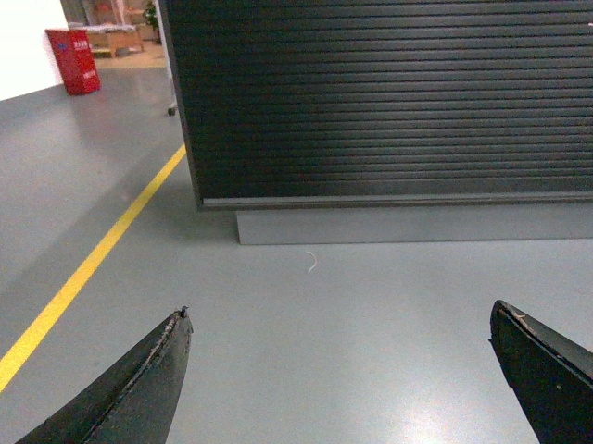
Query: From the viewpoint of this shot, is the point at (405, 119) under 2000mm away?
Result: Yes.
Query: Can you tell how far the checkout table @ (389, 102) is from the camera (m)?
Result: Maybe 0.861m.
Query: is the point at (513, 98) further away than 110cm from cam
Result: No.
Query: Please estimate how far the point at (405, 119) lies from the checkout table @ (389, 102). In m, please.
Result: It's about 0.058m.
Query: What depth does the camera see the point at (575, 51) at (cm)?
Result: It's about 81.0cm away.
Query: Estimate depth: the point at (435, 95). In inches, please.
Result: That's 33.6in.
